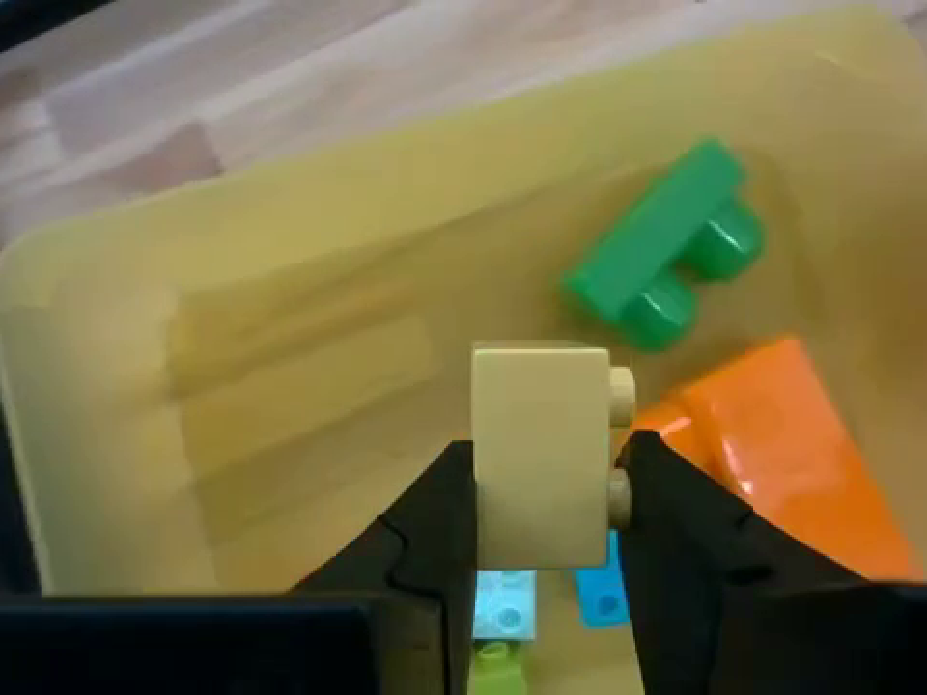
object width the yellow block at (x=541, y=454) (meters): 0.019
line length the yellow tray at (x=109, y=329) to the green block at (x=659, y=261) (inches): 7.9
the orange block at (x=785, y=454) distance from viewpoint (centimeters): 18.5
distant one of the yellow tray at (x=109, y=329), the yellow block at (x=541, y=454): yellow tray
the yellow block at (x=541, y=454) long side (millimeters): 32
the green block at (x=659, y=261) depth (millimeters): 190
